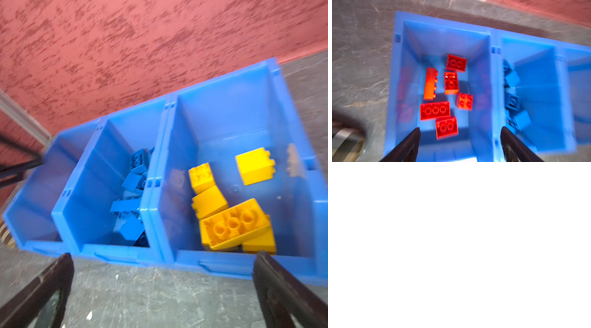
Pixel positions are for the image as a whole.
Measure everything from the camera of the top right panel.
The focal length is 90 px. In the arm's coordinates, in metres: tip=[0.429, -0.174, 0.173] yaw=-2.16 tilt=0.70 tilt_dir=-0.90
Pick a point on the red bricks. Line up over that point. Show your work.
Red bricks: pixel (434, 110)
Where the gripper would land: (447, 113)
Error right in the picture ≈ -0.027 m
Error up in the picture ≈ 0.007 m
Picture right, in the arm's axes = (cos(yaw), sin(yaw)) = (cos(-2.16), sin(-2.16)) = (-0.556, -0.831)
Picture up, in the arm's axes = (-sin(yaw), cos(yaw)) = (0.831, -0.556)
Move = error right × picture right + error up × picture up = -0.027 × (-0.556, -0.831) + 0.007 × (0.831, -0.556) = (0.021, 0.019) m
New position = tip + move = (0.429, -0.174) + (0.021, 0.019) = (0.450, -0.155) m
Length of the move = √(0.021² + 0.019²) = 0.028 m
Lined up to begin with (within 0.02 m)? 0.028 ≥ 0.02, so no
